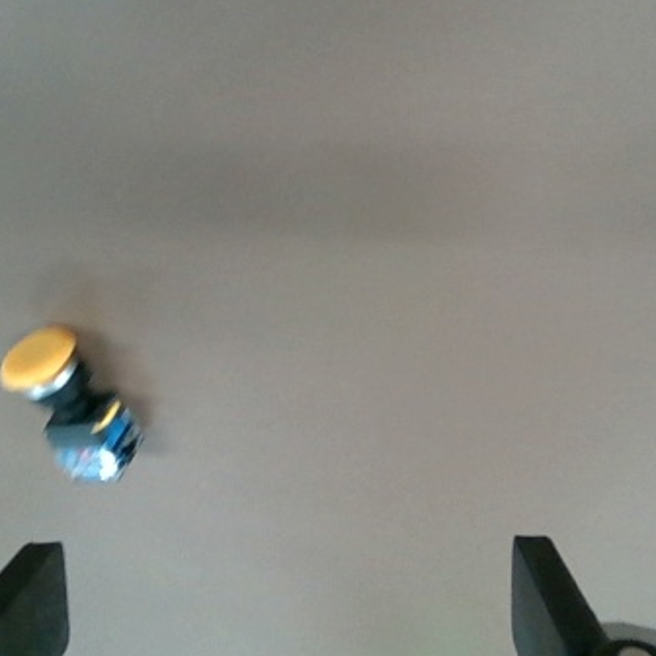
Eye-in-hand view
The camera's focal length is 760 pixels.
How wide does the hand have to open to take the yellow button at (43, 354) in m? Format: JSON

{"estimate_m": 0.039}

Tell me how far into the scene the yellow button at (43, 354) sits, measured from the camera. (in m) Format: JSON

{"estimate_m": 0.379}

